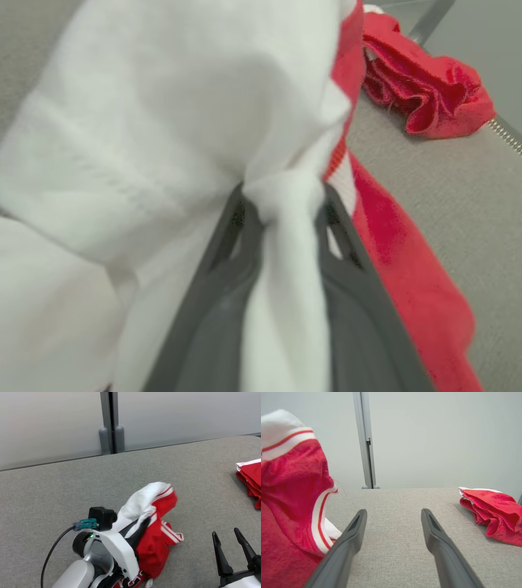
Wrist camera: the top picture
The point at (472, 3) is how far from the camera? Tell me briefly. Roughly 113.2 centimetres from the viewpoint.
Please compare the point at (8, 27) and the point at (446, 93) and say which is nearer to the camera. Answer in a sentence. The point at (8, 27) is the nearer one.
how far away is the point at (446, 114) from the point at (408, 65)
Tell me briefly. Just about 6.1 centimetres.
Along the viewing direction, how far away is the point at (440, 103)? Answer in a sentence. I'd estimate 42.7 centimetres.
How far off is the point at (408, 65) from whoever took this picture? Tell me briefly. 41.7 centimetres, roughly.
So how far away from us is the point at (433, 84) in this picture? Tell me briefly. Approximately 42.1 centimetres.
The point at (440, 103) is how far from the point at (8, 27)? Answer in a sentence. It comes to 35.1 centimetres.
